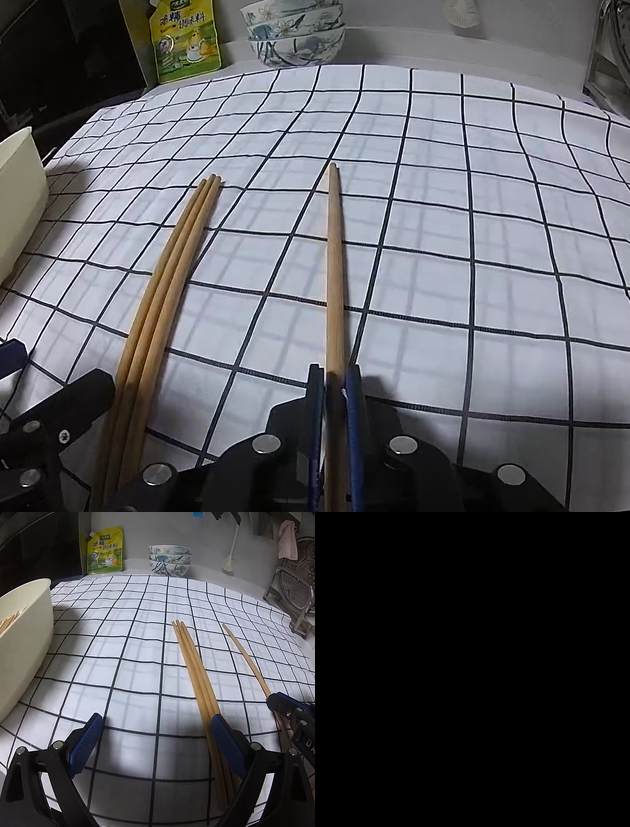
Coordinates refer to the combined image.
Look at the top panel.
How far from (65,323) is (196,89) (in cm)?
31.4

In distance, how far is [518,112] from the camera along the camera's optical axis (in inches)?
9.71

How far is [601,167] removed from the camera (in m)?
0.202

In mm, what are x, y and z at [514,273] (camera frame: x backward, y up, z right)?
(-148, -7, 97)

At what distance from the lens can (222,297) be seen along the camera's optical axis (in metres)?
0.163

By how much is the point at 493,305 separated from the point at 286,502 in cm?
12.2

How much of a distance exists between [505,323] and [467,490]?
9.2 centimetres

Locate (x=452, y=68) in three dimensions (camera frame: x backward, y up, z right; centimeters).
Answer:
(-37.6, 25.0, 17.3)

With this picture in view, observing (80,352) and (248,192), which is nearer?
(80,352)

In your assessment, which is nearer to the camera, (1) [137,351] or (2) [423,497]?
(2) [423,497]

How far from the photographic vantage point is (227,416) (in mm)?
122

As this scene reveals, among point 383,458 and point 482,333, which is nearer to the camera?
point 383,458

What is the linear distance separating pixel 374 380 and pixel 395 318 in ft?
0.098

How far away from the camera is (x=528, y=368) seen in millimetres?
115

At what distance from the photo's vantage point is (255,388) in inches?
5.09

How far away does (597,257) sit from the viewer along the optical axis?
0.146m

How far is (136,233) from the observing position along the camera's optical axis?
0.690 feet
